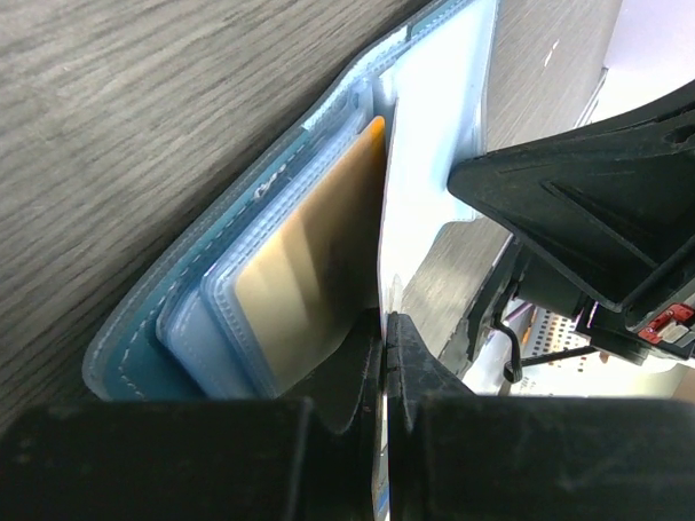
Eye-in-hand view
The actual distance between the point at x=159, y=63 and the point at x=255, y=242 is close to 33 mm.
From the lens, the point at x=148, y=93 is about 74 mm away.
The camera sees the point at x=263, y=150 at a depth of 99 mm.
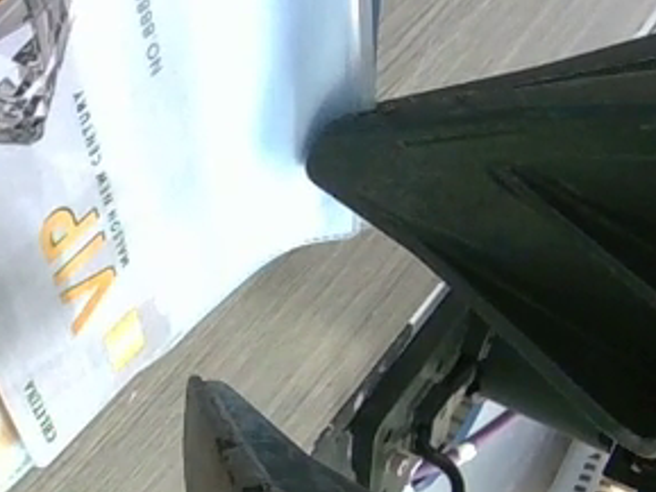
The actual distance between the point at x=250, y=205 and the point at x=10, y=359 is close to 63 mm.
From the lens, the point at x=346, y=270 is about 306 mm away.
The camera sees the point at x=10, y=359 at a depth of 151 mm.
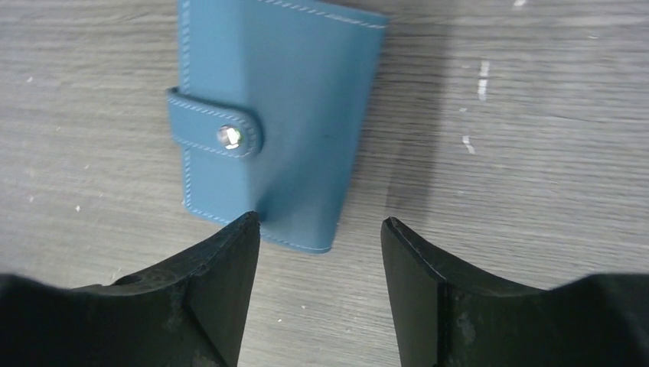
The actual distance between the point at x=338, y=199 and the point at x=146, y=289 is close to 88 mm.
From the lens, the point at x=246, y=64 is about 120 mm away.
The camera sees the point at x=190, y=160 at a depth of 147 mm.
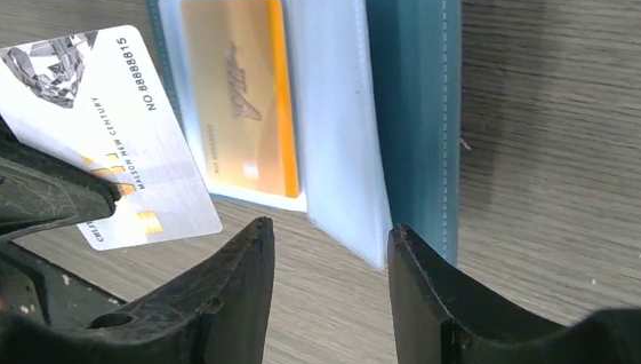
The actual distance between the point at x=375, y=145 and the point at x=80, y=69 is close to 93 mm.
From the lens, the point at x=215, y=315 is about 80 mm away.
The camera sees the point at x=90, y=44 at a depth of 148 mm.
